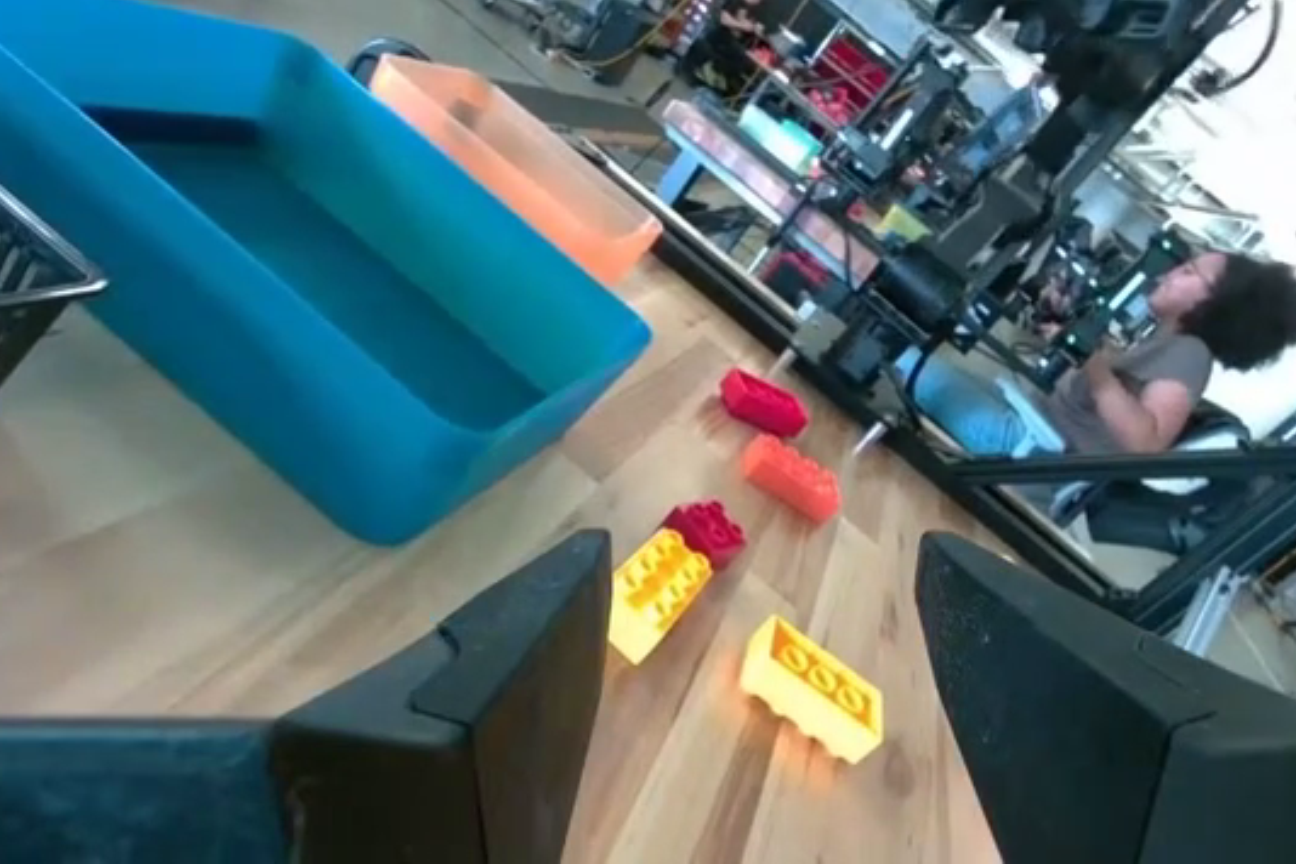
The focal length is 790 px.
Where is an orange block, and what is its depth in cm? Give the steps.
Pixel: (785, 474)
Opposite edges: (748, 450), (839, 506)
Apparent span = √((839 − 748)² + (506 − 450)²) = 107 px
Physical span ≈ 6.9 cm
Distance = focal length × physical span ÷ apparent span = 790 × 6.9 ÷ 107 = 50.9 cm
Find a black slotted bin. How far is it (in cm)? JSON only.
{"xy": [8, 273], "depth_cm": 22.0}
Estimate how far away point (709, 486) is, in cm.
46.4
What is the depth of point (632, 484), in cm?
41.3
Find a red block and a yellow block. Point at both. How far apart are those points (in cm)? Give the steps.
Red block: pixel (758, 401), depth ≈ 55.9 cm
Yellow block: pixel (794, 678), depth ≈ 33.4 cm
Gap in the image plane ≈ 12.7 cm
Depth gap = 55.9 − 33.4 = 22.5 cm
Distance = √(gap in the image plane² + depth gap²) = √(12.7² + 22.5²) = 25.8 cm
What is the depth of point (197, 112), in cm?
38.3
